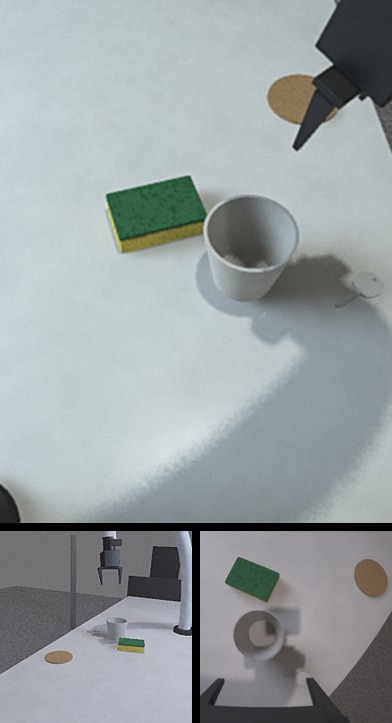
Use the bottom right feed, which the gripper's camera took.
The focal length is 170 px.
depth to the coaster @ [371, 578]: 36.2 cm.
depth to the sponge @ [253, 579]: 31.3 cm.
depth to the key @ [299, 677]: 34.7 cm.
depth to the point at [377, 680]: 118.8 cm.
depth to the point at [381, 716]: 119.7 cm.
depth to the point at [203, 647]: 33.1 cm.
